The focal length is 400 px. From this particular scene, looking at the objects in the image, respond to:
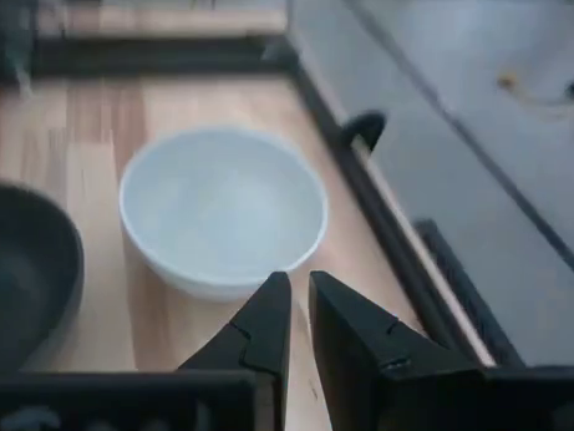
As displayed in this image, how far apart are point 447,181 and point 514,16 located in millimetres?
2261

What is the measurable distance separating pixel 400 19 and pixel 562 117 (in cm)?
121.3

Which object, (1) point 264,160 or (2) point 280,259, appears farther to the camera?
(1) point 264,160

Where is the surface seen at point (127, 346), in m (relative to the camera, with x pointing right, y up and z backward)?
(-0.113, -0.093, -0.279)

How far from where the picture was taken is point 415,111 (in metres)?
2.20

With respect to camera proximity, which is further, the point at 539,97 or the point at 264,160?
the point at 539,97

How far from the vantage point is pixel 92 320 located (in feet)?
0.93

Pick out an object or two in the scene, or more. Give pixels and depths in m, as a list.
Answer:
- white bowl [224, 212]: 0.367 m

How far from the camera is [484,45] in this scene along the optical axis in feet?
9.42

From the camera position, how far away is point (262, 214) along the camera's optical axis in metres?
0.36

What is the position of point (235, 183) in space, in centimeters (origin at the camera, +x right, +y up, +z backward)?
(-4.7, 2.8, -36.2)

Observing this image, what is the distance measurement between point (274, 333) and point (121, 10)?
58.9 centimetres

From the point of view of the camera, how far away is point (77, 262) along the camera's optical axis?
23.0cm

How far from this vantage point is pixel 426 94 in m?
2.34

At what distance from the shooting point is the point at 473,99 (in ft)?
7.87

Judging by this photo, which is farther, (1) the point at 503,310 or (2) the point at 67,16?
(1) the point at 503,310

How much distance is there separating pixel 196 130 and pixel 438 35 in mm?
2974

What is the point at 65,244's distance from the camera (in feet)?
0.82
